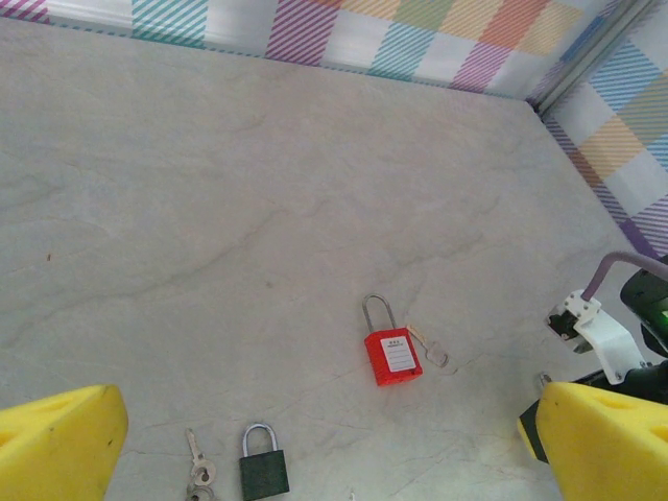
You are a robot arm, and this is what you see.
> Suppose the red padlock at pixel column 392, row 357 and the small key at pixel column 203, row 472 swapped positions. From the camera's view, which side of the red padlock at pixel column 392, row 357 would the small key at pixel column 203, row 472 sit on, right or left? Format: JSON
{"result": "right"}
> Which should a helper touch first if told to work through the objects from right to left in this photo, the black padlock at pixel column 263, row 470 or the red padlock at pixel column 392, row 357? Format: JSON
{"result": "the red padlock"}
> Which thirds line would the small key at pixel column 203, row 472 have to cross the centre of the frame to reach: right or left? Format: JSON
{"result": "right"}
> If this image were a map with north pointing down, which of the red padlock at pixel column 392, row 357 or the small key at pixel column 203, row 472 would lie further north? Format: JSON
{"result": "the small key"}
